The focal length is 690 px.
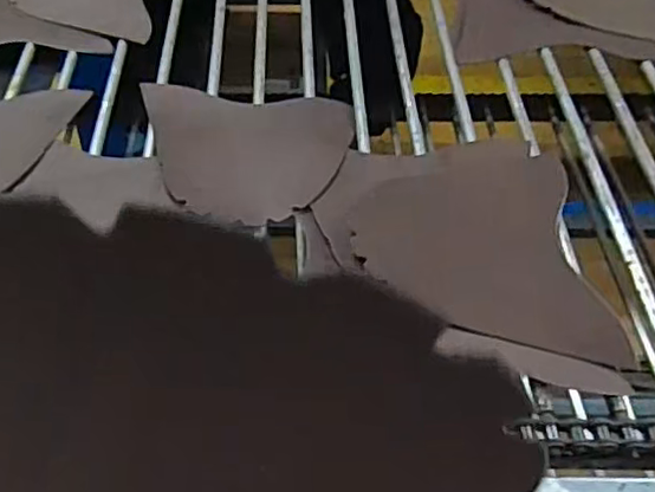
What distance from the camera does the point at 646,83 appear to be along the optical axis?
0.859m

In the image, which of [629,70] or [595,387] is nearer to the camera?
[595,387]

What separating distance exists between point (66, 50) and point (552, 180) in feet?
1.901

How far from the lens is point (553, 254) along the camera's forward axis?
659 mm

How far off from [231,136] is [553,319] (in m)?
0.350

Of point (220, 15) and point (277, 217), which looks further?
point (220, 15)

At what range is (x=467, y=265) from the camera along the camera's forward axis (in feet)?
2.082

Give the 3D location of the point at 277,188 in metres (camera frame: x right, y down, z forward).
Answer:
(-0.050, -0.056, 0.684)

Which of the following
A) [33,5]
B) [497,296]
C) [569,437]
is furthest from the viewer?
[33,5]

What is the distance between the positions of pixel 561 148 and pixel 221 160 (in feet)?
1.167

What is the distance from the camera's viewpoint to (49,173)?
26.16 inches

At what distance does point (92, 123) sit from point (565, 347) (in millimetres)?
524

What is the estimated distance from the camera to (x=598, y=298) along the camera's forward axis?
0.626 metres

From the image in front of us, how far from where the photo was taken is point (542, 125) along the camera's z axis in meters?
0.788

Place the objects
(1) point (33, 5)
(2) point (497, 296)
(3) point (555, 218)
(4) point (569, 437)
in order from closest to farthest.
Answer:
(4) point (569, 437) → (2) point (497, 296) → (3) point (555, 218) → (1) point (33, 5)

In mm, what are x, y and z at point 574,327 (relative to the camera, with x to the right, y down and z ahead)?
(205, 69, 607)

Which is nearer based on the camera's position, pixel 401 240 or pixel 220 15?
pixel 401 240

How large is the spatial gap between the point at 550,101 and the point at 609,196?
161 mm

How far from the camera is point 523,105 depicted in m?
0.801

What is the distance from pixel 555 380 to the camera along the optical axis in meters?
0.569

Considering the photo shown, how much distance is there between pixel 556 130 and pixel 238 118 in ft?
1.126

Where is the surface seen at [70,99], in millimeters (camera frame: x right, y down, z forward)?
(-291, -165, 769)

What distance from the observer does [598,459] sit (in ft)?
1.745
